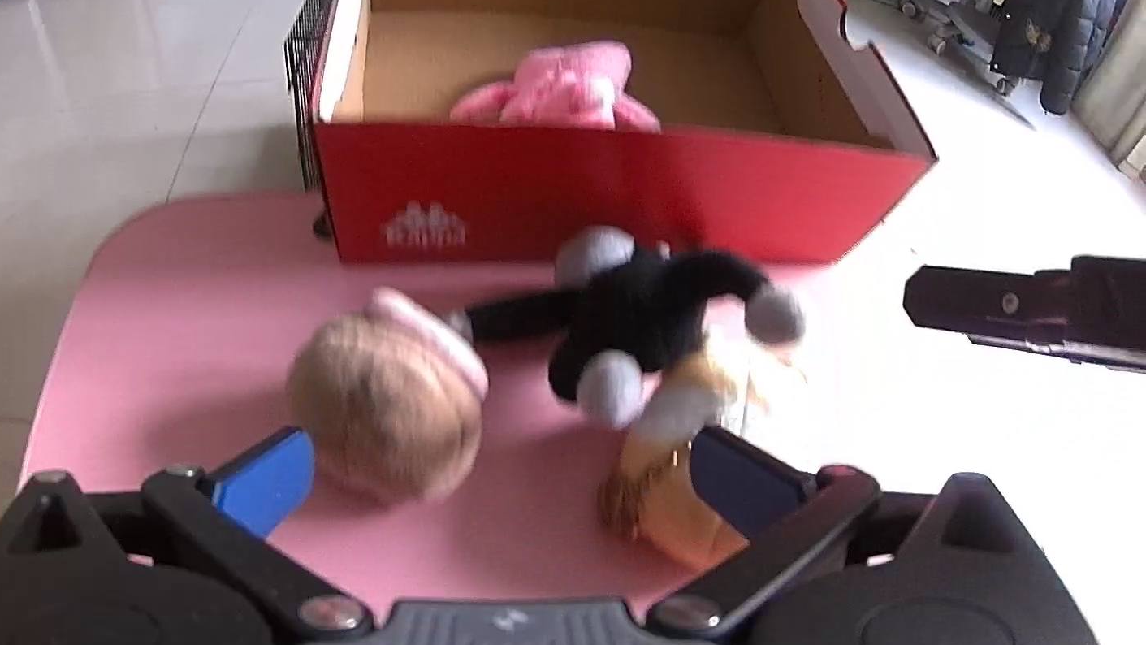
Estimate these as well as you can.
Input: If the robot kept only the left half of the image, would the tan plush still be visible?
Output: Yes
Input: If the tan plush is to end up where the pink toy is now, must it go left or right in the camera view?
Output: Right
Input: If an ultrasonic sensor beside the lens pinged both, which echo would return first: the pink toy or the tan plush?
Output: The tan plush
